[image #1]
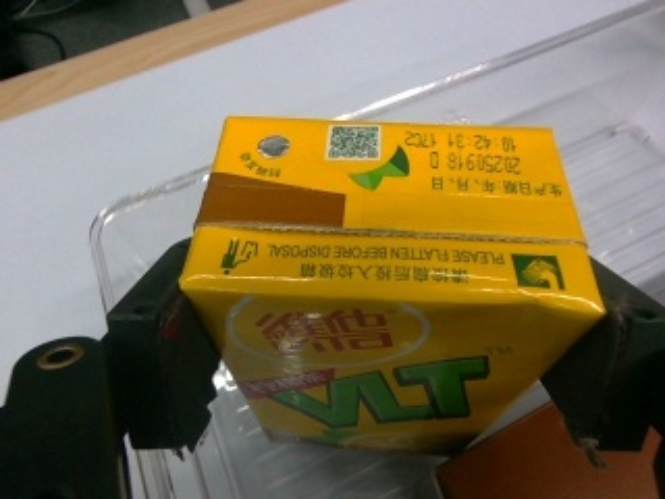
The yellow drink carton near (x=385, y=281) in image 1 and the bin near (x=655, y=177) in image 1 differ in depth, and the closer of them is the yellow drink carton.
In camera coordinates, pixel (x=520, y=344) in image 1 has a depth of 7.7 cm.
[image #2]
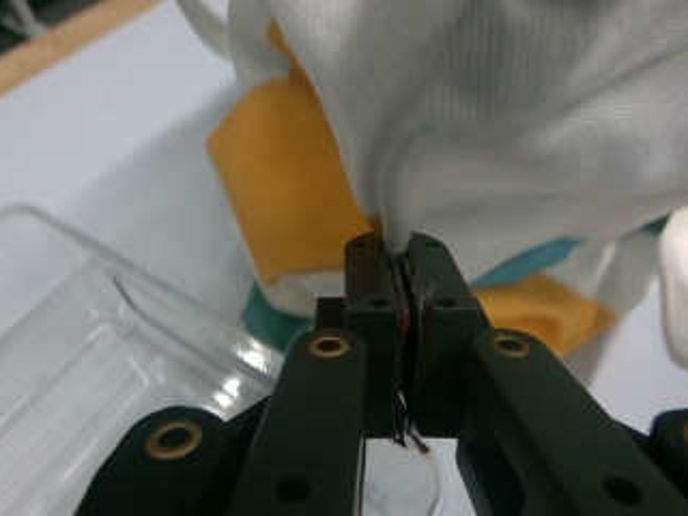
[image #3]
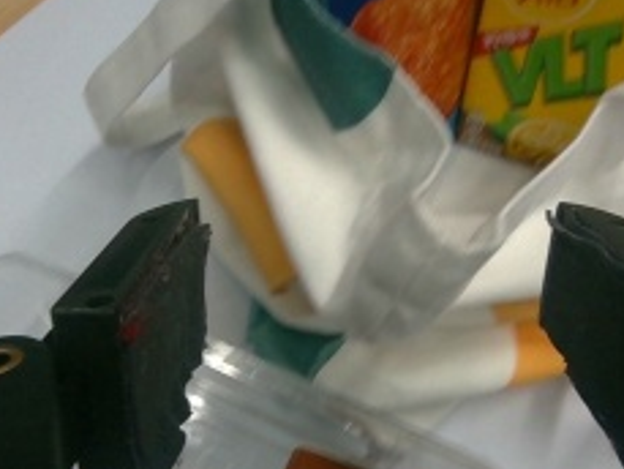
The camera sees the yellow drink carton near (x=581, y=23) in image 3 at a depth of 21.5 cm.
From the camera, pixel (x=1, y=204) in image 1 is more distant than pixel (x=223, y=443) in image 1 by 7.2 cm.
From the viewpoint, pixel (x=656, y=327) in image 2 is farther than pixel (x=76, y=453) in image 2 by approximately 3.0 cm.
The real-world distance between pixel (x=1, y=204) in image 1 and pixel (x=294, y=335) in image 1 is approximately 24.7 cm.
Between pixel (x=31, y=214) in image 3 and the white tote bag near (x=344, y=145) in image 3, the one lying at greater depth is pixel (x=31, y=214) in image 3.
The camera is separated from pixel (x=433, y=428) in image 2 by 8.4 cm.
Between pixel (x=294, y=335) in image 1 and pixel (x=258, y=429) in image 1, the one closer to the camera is pixel (x=294, y=335) in image 1.
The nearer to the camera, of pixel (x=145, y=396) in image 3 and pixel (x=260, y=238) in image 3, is pixel (x=145, y=396) in image 3.
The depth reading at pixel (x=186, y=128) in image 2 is 29.3 cm.
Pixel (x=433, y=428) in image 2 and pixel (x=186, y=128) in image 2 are 26.3 cm apart.
